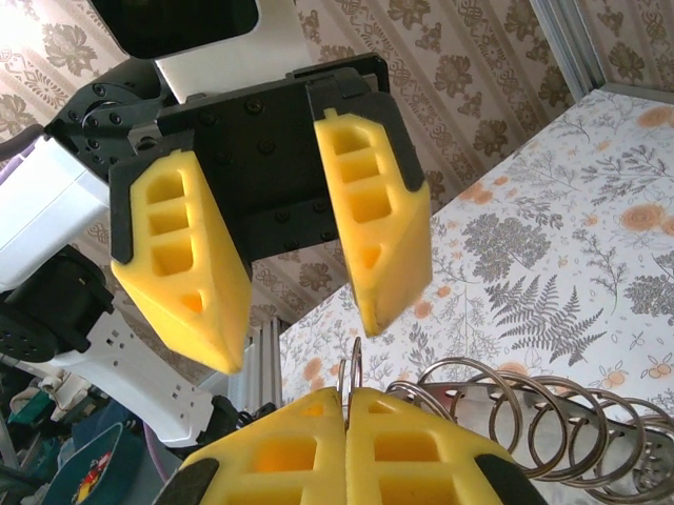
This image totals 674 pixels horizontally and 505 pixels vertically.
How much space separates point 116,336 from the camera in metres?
0.43

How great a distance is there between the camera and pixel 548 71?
70.6 centimetres

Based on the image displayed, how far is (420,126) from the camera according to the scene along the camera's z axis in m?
0.72

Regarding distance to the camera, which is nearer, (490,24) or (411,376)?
(411,376)

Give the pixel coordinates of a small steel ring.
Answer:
(356,354)

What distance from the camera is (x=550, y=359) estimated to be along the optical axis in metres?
0.42

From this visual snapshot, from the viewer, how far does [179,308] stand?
97 mm

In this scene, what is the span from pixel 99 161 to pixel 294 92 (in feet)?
0.51

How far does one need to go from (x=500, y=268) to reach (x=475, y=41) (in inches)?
15.11

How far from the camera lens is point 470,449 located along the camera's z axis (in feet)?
0.21

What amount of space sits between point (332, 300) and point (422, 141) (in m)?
0.33

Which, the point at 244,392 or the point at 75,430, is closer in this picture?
the point at 244,392

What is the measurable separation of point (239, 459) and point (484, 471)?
0.121 ft

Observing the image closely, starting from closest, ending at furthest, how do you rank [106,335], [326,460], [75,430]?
[326,460], [106,335], [75,430]

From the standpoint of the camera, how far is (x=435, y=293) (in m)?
0.60

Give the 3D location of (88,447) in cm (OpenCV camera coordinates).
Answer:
(-55.4, 43.2, 89.7)

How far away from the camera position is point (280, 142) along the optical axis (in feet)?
0.48

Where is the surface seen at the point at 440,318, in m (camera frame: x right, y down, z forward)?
(0.138, 0.090, 0.563)
